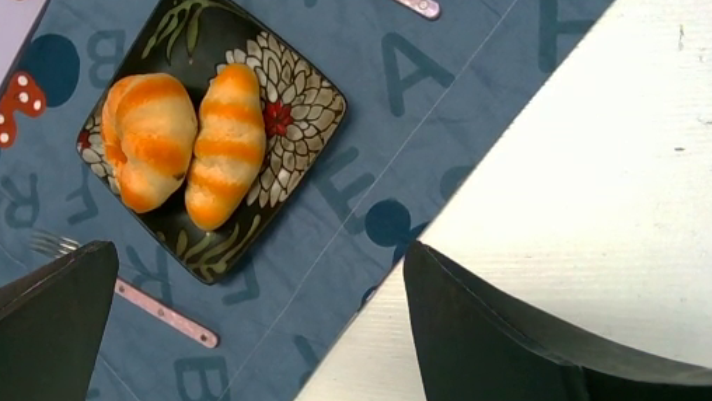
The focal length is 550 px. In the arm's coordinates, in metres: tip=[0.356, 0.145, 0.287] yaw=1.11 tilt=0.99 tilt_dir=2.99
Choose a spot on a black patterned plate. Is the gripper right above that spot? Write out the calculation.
Black patterned plate: at (195, 31)
Spot straight below the gripper: (433, 230)
Gap right in the image ≈ -0.190 m
Gap up in the image ≈ 0.162 m
Image right, in the arm's axes = (cos(yaw), sin(yaw)) = (cos(1.11), sin(1.11)) = (0.445, 0.896)
Image up, in the arm's axes = (-sin(yaw), cos(yaw)) = (-0.896, 0.445)
Move = gap right × image right + gap up × image up = -0.190 × (0.445, 0.896) + 0.162 × (-0.896, 0.445) = (-0.230, -0.098) m
Goal = tip + move = (0.356, 0.145) + (-0.230, -0.098) = (0.126, 0.047) m
Distance to move = √((-0.230)² + (-0.098)²) = 0.250 m
Lined up (within 0.02 m)? 0.250 ≥ 0.02, so no
